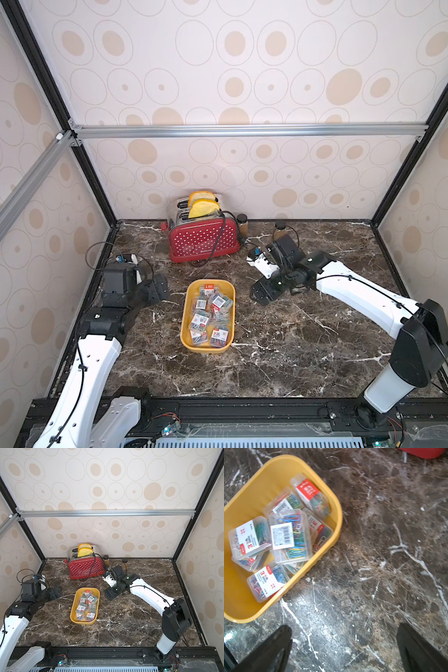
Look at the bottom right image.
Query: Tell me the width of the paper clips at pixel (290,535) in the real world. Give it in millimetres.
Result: 53 mm
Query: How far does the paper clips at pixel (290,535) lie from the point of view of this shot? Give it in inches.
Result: 7 in
